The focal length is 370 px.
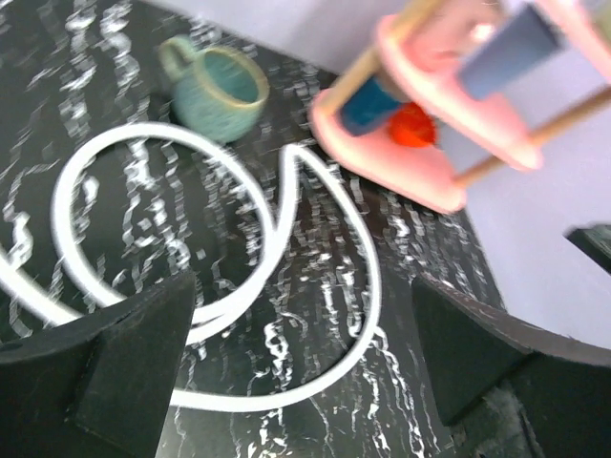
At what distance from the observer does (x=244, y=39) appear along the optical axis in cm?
65.1

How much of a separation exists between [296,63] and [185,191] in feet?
1.304

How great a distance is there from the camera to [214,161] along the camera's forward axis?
1.635 feet

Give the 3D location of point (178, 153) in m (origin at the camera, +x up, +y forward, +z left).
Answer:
(0.101, 0.471, 0.164)

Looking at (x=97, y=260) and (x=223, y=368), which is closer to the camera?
(x=97, y=260)

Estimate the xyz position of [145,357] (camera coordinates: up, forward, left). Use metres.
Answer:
(-0.035, 0.104, 0.046)

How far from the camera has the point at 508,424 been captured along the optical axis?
0.079 metres

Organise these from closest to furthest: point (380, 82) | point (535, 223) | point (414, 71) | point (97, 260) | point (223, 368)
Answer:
point (97, 260), point (223, 368), point (414, 71), point (380, 82), point (535, 223)

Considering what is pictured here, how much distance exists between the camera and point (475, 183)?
893 millimetres

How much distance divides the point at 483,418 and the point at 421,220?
2.189 ft

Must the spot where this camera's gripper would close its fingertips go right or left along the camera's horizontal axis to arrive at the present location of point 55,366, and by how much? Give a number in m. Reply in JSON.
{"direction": "left", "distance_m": 0.044}

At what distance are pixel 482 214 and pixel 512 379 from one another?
0.877 meters

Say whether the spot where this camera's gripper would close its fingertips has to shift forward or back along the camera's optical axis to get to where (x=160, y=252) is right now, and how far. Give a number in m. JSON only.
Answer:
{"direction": "forward", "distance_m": 0.255}

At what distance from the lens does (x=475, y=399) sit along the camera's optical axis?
0.093 metres

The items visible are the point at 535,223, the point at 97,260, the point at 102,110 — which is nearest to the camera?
the point at 97,260

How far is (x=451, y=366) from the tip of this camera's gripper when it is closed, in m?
0.063

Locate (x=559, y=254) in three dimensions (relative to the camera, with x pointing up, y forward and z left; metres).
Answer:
(-0.044, 0.750, -0.515)

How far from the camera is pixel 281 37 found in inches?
26.45

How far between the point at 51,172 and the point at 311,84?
0.486m

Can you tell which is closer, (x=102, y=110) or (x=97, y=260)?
(x=97, y=260)

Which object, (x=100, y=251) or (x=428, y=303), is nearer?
(x=428, y=303)

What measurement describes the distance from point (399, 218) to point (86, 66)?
53.2 cm

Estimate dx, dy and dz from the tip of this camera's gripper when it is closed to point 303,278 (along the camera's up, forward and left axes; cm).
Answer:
(-4.2, 35.2, 0.3)

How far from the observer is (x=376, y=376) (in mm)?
502

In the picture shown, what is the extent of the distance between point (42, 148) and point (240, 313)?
10.54 inches

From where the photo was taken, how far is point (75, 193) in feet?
1.243

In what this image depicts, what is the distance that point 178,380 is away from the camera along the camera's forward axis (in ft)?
1.180
